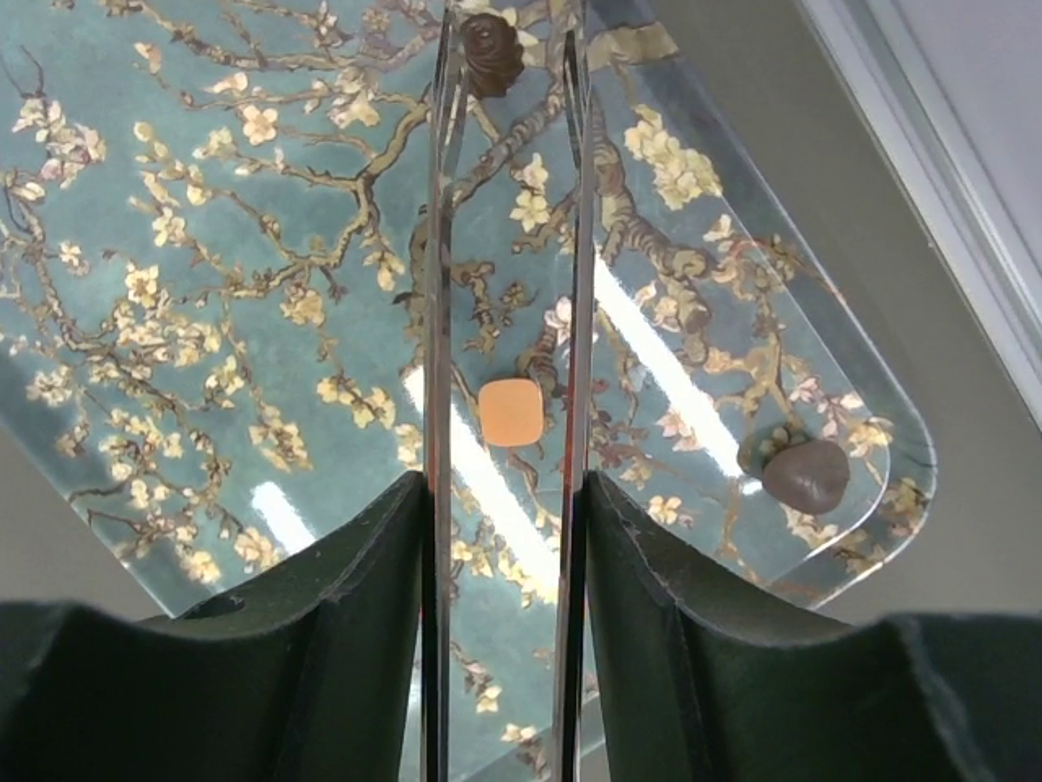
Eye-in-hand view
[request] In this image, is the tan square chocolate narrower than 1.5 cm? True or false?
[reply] False.
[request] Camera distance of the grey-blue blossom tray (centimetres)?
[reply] 26.9 cm.
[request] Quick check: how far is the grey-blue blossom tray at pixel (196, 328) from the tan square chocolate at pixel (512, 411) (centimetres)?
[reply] 13.9 cm.
